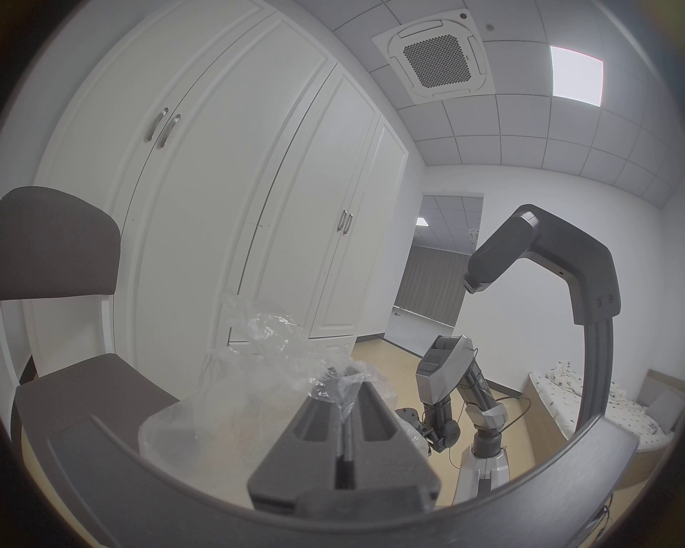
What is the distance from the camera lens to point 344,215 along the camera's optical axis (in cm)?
87.0

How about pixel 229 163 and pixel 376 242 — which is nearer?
pixel 229 163

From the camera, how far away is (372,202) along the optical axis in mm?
1006

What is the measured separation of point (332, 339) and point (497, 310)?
6.542ft

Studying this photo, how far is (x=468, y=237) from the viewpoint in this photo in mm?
4543

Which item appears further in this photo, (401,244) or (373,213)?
(401,244)

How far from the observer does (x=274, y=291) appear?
2.305ft

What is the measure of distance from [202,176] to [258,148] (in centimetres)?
20.9

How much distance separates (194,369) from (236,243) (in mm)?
485

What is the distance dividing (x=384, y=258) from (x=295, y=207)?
1744mm

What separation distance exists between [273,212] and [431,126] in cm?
253.1

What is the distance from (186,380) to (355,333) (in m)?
0.956

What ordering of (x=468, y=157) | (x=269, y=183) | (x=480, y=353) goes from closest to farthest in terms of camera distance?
(x=269, y=183)
(x=480, y=353)
(x=468, y=157)

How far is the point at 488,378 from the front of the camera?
162.5 cm

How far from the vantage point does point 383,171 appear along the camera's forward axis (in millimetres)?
1010

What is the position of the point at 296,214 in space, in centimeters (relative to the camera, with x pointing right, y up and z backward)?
(-17.8, 23.4, -69.1)

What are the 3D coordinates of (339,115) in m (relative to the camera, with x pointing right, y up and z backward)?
(-0.011, 0.744, -0.695)

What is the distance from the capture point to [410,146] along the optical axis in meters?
2.203

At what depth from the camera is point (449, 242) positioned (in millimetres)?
5148

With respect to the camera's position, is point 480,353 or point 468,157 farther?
point 468,157

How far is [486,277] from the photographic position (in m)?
0.155

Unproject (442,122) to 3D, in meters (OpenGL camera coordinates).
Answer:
(1.249, 1.892, -1.706)

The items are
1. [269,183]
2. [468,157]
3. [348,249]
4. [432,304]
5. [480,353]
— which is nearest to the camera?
[269,183]
